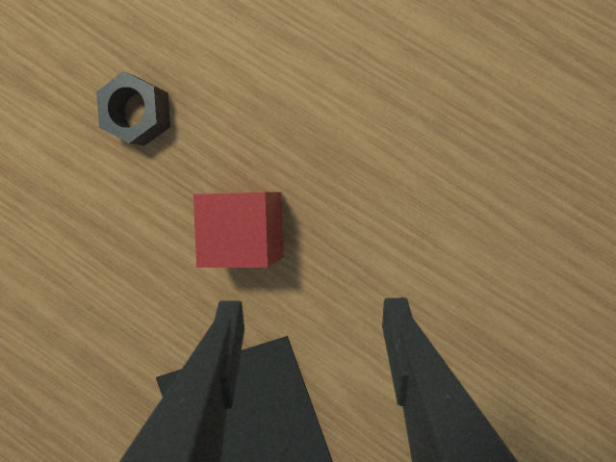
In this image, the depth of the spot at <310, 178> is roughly 32.0 cm.
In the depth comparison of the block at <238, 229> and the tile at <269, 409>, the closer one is the block.
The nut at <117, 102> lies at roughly 32.6 cm from the camera.
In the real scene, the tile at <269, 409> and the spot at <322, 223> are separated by 12.8 cm, point to point.
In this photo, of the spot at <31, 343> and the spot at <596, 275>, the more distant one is the spot at <31, 343>.
